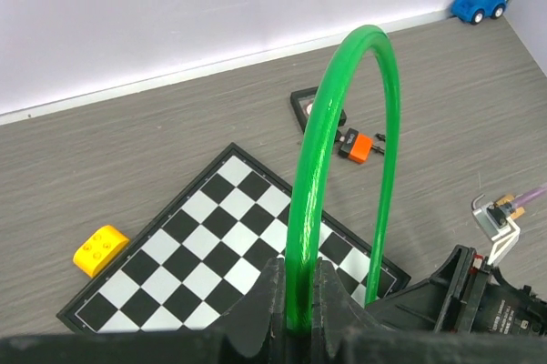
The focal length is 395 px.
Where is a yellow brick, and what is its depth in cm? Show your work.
Location: (100, 249)
Opposite edges: (80, 268), (119, 231)
Apparent size = √((119 − 80)² + (268 − 231)²) = 54 px
Real size ≈ 6.2 cm
Distance from the camera = focal length × real size / apparent size = 395 × 6.2 / 54 = 45.4 cm
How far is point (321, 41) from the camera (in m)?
0.681
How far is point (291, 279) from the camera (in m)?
0.129
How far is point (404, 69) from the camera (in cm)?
68.0
